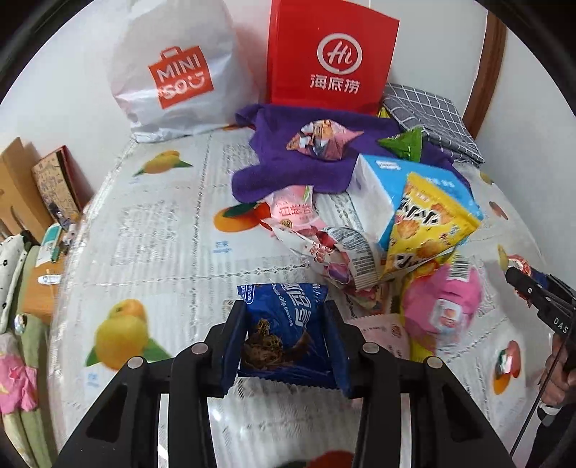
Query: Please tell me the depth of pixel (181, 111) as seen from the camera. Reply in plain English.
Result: It's 27.5 cm away.
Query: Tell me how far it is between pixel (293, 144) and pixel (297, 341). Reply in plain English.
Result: That's roughly 27.1 cm.
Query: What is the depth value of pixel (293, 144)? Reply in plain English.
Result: Maybe 29.0 cm.
